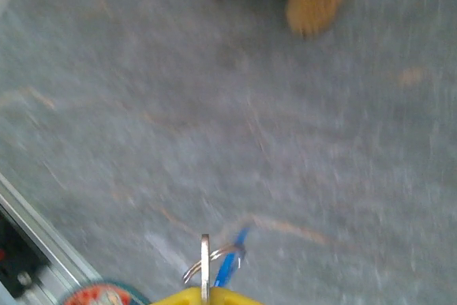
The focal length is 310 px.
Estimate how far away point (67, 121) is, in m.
0.406
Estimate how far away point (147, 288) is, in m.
0.347
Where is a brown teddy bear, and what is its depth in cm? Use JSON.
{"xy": [309, 16], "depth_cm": 28.8}
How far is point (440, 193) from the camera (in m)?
0.263
